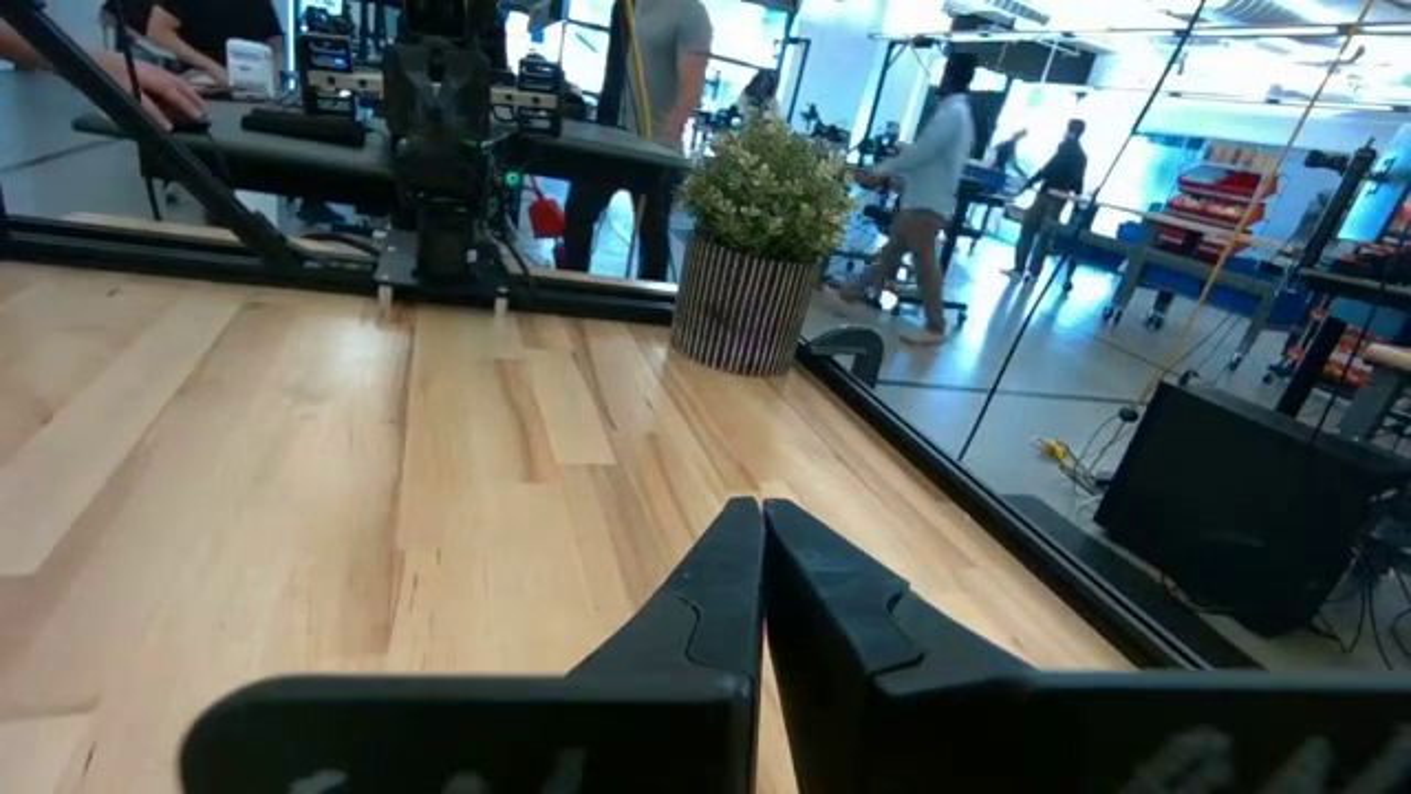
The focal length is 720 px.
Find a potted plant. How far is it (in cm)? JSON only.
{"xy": [766, 199], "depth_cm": 62.9}
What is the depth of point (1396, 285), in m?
2.380
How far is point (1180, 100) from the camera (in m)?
4.281
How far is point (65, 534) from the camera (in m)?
0.316
